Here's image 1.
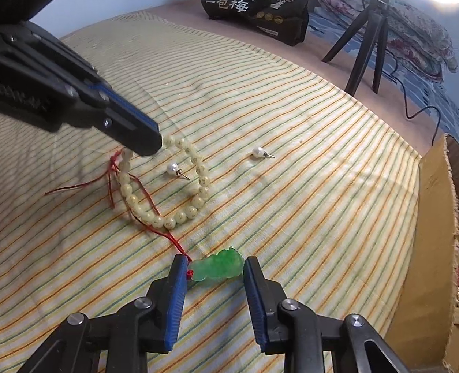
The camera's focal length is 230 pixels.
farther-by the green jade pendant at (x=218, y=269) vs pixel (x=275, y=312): 1.8 in
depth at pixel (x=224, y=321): 4.3 in
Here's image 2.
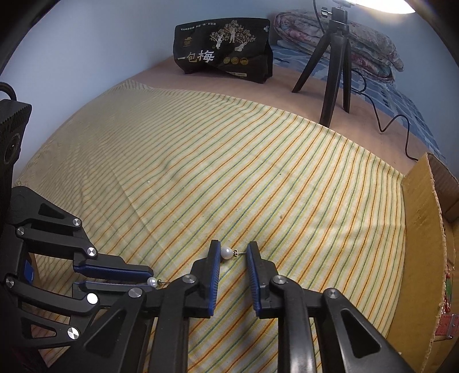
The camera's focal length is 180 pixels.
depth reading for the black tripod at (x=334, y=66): 6.3 in
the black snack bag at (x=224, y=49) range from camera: 10.4 in
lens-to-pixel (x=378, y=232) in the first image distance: 6.0 in
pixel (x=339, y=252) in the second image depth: 4.5 in
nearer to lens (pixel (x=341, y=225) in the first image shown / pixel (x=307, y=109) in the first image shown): Pixel (x=341, y=225) in the first image shown
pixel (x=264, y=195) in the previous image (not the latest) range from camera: 6.2 in
